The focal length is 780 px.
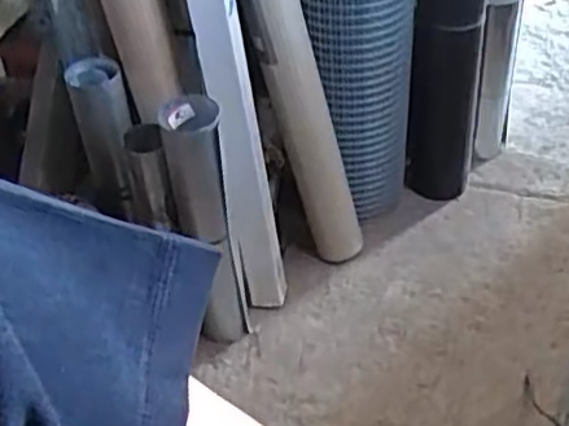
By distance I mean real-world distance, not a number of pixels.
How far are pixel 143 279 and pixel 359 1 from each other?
155.5cm

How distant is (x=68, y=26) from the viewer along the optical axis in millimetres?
1709

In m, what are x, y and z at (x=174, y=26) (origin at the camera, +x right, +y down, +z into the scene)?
(-0.232, -0.396, 1.661)

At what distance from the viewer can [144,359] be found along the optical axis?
26.9 cm

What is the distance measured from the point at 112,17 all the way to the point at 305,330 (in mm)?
824

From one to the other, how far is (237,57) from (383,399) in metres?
0.818

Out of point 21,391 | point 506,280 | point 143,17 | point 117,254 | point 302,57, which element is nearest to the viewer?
point 21,391

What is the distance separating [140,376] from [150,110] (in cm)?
138.4

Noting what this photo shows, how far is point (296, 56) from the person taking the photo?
175.4 centimetres

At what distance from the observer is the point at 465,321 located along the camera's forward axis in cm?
184.9

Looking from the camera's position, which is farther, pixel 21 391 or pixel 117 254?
pixel 117 254

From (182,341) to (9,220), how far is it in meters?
0.073

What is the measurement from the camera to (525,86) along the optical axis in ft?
8.505

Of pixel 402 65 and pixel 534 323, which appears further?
pixel 402 65

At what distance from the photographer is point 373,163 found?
204.1cm

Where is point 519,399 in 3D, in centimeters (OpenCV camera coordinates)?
(50.6, 40.3, 165.8)

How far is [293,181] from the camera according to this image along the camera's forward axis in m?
2.007

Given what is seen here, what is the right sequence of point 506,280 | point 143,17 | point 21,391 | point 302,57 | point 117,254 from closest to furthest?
point 21,391
point 117,254
point 143,17
point 302,57
point 506,280

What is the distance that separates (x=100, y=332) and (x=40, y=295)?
0.083 feet

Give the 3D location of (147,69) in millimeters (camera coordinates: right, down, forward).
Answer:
(-277, -294, 1608)

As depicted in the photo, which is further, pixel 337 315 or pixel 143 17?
pixel 337 315

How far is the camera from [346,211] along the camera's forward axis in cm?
199.4

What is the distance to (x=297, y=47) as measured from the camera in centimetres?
174.6
